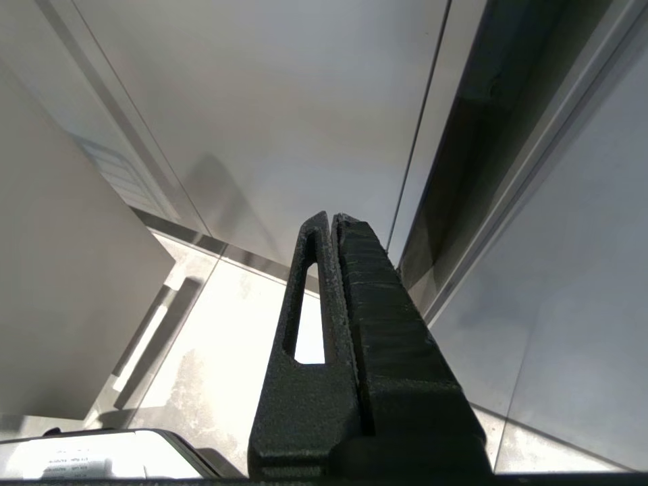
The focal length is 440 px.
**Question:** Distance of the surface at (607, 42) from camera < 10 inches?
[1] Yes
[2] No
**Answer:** 1

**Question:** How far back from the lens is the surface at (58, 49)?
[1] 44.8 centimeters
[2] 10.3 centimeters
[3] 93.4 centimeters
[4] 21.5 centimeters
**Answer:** 1

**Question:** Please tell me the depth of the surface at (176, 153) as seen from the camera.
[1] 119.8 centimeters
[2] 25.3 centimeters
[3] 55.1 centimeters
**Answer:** 3

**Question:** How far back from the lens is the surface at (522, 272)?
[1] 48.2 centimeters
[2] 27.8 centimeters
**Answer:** 2

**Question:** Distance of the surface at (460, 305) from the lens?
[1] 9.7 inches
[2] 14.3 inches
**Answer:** 2

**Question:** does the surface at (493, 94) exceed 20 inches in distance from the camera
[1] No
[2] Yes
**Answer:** 1

